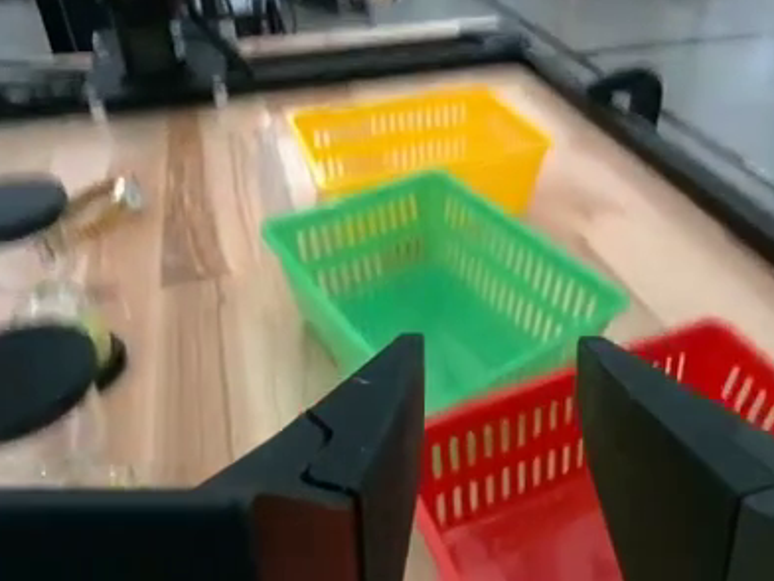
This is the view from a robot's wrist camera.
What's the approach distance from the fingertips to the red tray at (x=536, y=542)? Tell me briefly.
9.5 cm forward.
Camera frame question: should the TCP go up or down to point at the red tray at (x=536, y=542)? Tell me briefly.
Shift down.
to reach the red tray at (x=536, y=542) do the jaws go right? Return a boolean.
true
